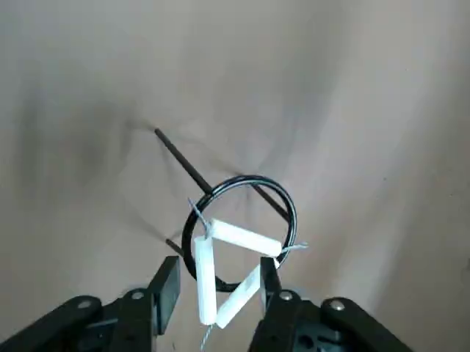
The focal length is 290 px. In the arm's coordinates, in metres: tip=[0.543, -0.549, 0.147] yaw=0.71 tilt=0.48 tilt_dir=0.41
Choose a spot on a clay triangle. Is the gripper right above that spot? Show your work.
Clay triangle: at (246, 236)
Spot straight below the gripper: (216, 265)
Error right in the picture ≈ 0.020 m
Error up in the picture ≈ 0.014 m
Picture right, in the arm's axes = (cos(yaw), sin(yaw)) = (cos(0.71), sin(0.71)) = (0.758, 0.652)
Picture up, in the arm's axes = (-sin(yaw), cos(yaw)) = (-0.652, 0.758)
Move = error right × picture right + error up × picture up = 0.020 × (0.758, 0.652) + 0.014 × (-0.652, 0.758) = (0.006, 0.024) m
Goal = tip + move = (0.543, -0.549) + (0.006, 0.024) = (0.549, -0.525) m
Length of the move = √(0.006² + 0.024²) = 0.025 m
Lined up (within 0.02 m)? 0.025 ≥ 0.02, so no
